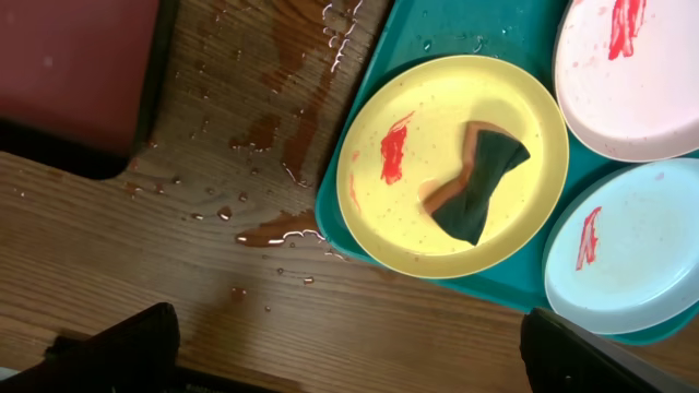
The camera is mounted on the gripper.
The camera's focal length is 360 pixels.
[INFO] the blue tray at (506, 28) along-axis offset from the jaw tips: 218 millimeters
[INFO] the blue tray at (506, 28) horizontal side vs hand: Right
